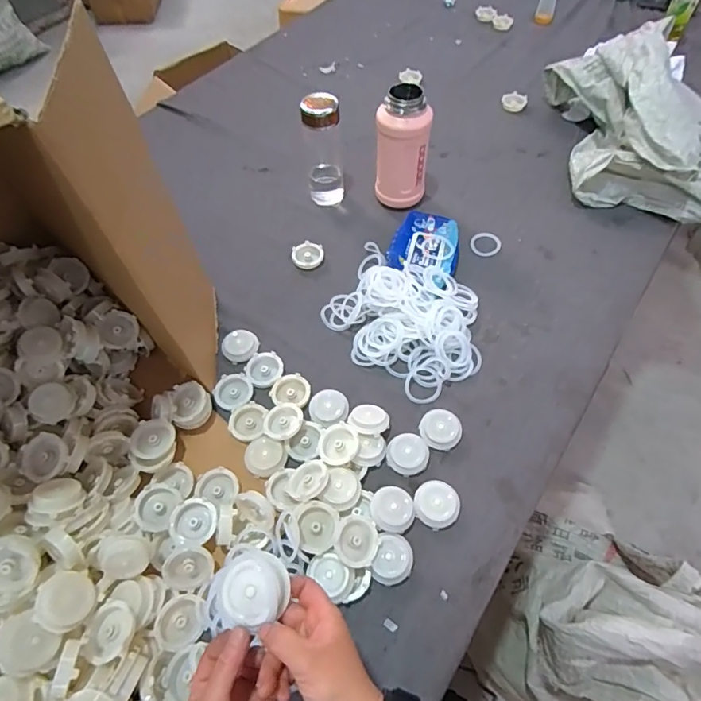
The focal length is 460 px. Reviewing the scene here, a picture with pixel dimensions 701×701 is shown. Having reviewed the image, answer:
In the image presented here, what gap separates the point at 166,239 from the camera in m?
0.638

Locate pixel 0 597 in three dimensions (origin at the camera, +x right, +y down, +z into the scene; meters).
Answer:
(-0.373, 0.263, 0.485)

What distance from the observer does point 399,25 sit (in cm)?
138.0

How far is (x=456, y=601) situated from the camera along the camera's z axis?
0.549 metres

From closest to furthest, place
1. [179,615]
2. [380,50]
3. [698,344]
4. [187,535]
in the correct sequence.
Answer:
[179,615] < [187,535] < [380,50] < [698,344]

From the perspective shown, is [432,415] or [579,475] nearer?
[432,415]

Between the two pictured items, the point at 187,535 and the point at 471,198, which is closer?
the point at 187,535

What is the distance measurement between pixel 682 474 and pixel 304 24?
1796 millimetres

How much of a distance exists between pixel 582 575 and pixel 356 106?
1.131 m

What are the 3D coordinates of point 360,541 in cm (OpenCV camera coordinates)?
(1.2, 23.5, 55.9)

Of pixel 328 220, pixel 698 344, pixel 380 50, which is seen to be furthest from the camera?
pixel 698 344

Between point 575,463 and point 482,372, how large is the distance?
32.92 inches

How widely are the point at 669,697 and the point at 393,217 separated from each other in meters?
0.872

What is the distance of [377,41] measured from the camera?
4.359ft

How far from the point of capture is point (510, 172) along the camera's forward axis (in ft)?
3.247

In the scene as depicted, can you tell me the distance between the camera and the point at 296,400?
2.314 feet

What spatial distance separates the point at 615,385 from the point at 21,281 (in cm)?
159.3

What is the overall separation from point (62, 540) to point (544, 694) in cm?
80.6

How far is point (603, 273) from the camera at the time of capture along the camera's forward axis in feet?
2.699

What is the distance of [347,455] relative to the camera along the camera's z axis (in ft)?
2.023

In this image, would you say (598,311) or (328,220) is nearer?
(598,311)

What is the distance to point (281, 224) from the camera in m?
0.924

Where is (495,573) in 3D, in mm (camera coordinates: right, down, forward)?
(181, 278, 567)
